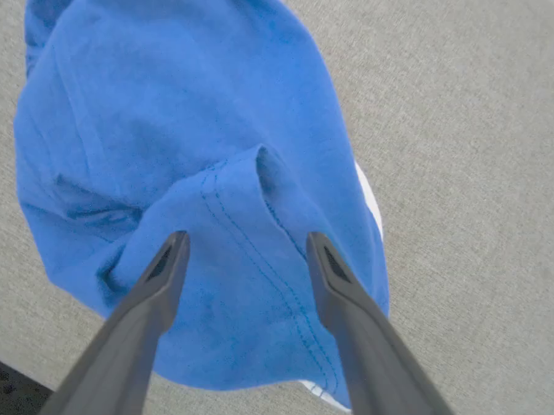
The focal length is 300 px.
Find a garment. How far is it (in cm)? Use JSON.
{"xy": [179, 130], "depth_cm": 11.9}
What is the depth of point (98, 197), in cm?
12.7
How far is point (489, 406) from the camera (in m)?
0.213
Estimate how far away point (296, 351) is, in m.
0.123
